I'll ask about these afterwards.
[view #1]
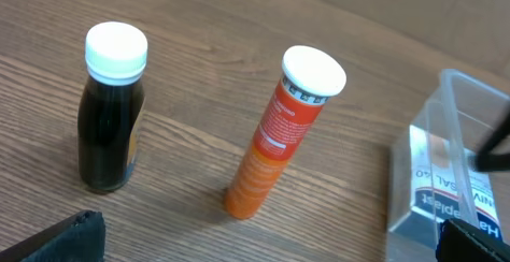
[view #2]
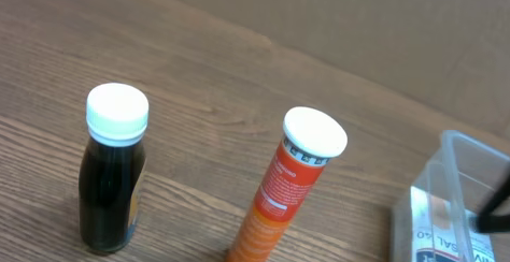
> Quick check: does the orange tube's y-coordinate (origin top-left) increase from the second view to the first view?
no
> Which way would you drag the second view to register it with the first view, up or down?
up
